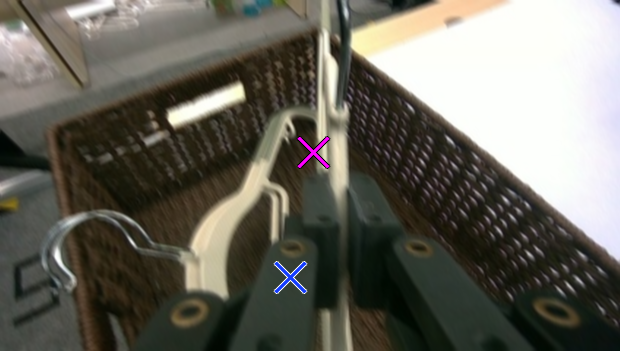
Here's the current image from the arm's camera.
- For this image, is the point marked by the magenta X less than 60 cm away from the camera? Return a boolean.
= true
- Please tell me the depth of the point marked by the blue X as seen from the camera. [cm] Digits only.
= 6.3
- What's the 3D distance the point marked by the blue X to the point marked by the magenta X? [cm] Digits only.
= 31.0
